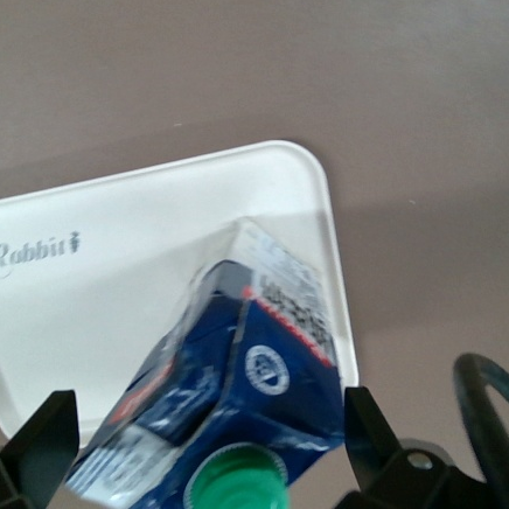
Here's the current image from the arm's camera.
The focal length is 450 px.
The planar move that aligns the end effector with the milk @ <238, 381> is 1.0 cm right and 1.4 cm up.
